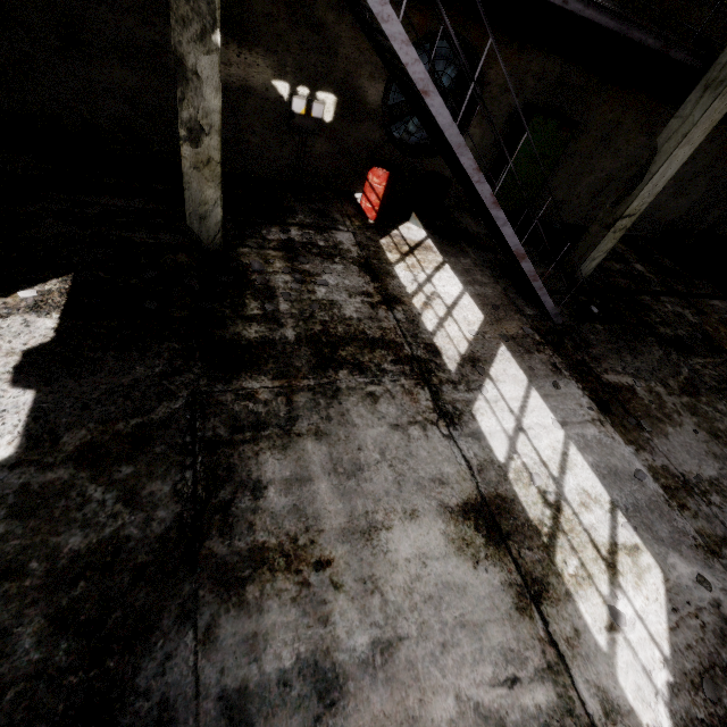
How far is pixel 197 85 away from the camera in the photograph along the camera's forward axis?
4078 millimetres

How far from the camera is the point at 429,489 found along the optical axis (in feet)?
12.7

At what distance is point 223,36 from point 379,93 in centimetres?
290

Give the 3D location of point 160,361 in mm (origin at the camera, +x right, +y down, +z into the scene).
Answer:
(-2244, -19, 4023)

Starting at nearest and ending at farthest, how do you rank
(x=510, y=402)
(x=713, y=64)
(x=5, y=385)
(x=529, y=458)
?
(x=5, y=385)
(x=529, y=458)
(x=510, y=402)
(x=713, y=64)

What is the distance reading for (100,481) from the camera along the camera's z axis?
3.08 metres

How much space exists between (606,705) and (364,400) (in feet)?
11.2

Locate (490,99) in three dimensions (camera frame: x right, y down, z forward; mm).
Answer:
(2728, -5688, 7828)

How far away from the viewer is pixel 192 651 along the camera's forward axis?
2.53m

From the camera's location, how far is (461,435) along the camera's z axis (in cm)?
447

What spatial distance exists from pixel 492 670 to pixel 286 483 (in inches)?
90.0

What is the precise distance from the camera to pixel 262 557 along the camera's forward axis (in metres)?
3.03

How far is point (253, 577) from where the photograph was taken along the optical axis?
2914 mm

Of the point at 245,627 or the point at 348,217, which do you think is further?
the point at 348,217

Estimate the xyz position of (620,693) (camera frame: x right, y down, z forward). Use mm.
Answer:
(2168, 2780, 3062)

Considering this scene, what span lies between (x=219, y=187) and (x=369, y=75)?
425cm

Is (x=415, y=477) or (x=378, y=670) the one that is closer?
(x=378, y=670)

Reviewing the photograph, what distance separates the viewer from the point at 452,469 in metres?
4.10

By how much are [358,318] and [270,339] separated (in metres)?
1.40

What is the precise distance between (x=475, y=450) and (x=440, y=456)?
0.50 m

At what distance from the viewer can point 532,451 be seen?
181 inches

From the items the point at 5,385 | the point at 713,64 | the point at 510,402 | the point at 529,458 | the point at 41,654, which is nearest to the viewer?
the point at 41,654

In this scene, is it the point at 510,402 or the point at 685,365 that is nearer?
the point at 510,402
